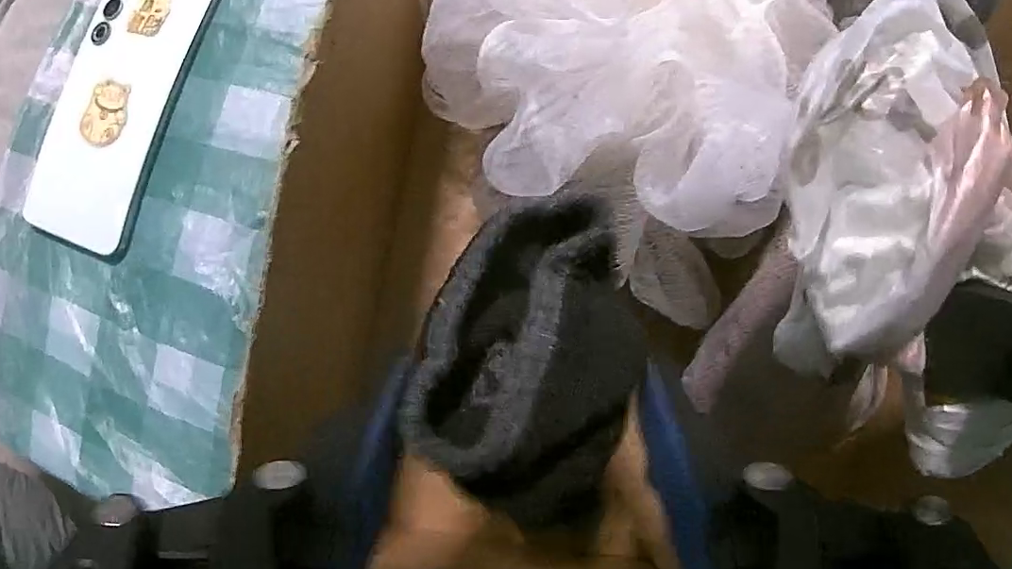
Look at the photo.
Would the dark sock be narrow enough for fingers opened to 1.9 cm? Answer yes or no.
No
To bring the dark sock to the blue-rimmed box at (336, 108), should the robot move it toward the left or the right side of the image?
left
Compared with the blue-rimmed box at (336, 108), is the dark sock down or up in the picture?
down
